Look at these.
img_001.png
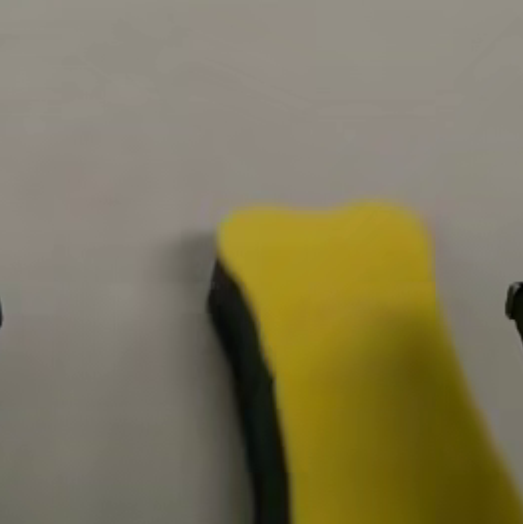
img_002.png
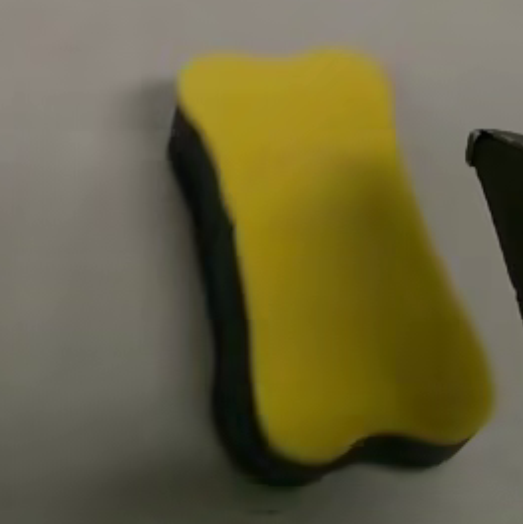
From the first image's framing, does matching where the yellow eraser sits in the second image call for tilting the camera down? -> yes
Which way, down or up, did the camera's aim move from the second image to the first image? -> up
